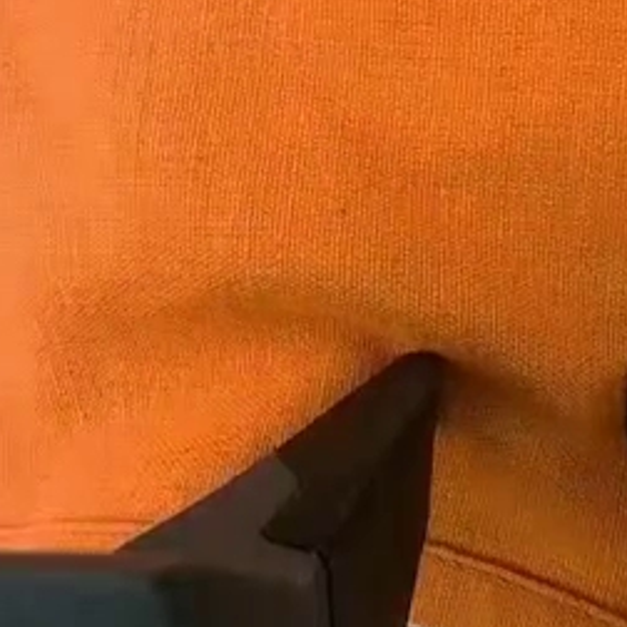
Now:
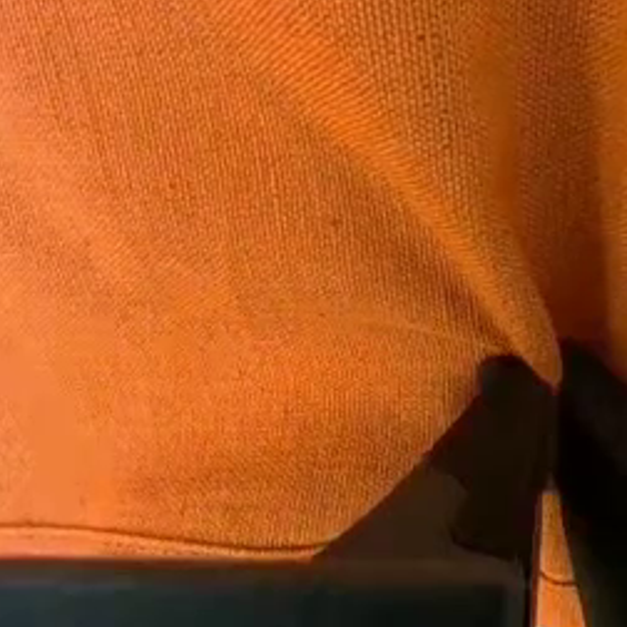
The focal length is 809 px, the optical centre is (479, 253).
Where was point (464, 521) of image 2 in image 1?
on the gripper
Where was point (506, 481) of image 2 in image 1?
on the gripper
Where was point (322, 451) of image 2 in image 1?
out of view
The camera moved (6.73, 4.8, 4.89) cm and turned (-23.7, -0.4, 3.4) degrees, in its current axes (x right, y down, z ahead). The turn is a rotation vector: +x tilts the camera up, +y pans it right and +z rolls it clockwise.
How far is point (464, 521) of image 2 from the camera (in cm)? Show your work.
Same point in image 1: it moves with the camera, so can't triangulate
Estimated depth ≈ 6.2 cm
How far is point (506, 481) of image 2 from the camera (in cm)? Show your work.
Same point in image 1: it moves with the camera, so can't triangulate
Estimated depth ≈ 6.9 cm
